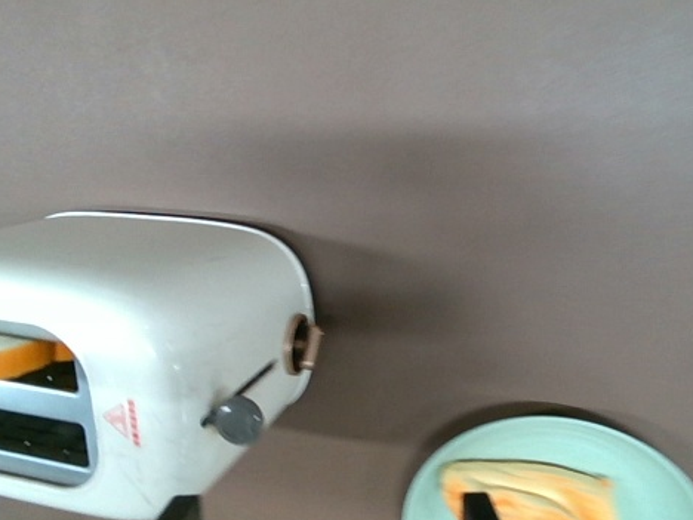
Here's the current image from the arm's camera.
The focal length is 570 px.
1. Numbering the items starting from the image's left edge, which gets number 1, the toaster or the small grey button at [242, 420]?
the toaster
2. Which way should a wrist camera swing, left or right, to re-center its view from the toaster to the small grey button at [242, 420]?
right
